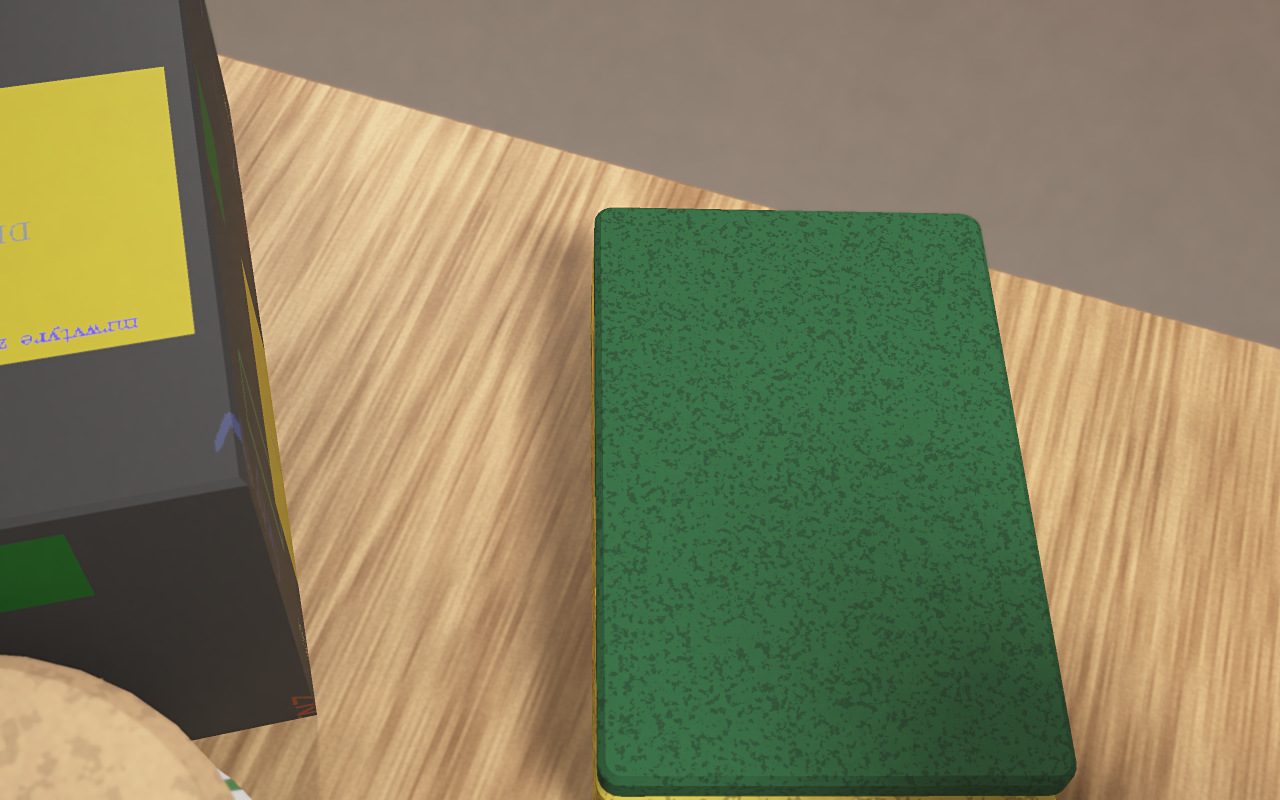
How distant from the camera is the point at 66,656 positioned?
204mm

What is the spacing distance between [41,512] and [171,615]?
0.030 meters

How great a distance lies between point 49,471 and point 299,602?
6.9cm

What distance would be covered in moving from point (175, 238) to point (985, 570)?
0.392 ft

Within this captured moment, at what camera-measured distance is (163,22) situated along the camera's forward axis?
22.0 centimetres

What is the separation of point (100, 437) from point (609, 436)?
0.078m

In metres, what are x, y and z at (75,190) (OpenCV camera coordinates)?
(-0.072, -0.027, 0.203)

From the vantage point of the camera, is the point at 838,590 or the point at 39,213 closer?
the point at 39,213

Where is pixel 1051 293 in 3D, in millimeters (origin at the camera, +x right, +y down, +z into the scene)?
(75, -19, 290)

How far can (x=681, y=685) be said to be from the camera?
214 millimetres

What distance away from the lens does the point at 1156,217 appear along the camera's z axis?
45.68 inches

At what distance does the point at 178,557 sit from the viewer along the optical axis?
0.626ft

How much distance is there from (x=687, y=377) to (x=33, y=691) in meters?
0.129

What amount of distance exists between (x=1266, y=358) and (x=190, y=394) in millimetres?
192

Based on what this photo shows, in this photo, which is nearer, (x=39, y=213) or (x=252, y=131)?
(x=39, y=213)

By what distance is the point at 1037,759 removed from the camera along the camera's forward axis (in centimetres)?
21.1

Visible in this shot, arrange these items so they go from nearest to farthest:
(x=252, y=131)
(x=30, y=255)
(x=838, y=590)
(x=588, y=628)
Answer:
(x=30, y=255) < (x=838, y=590) < (x=588, y=628) < (x=252, y=131)

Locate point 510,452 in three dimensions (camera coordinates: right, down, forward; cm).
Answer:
(-2.2, 0.9, 26.6)

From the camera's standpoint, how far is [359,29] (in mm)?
1224

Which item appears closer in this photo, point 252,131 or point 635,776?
point 635,776

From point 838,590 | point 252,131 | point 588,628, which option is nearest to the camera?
point 838,590

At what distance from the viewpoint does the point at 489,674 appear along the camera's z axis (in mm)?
243

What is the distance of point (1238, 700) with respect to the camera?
0.248 m
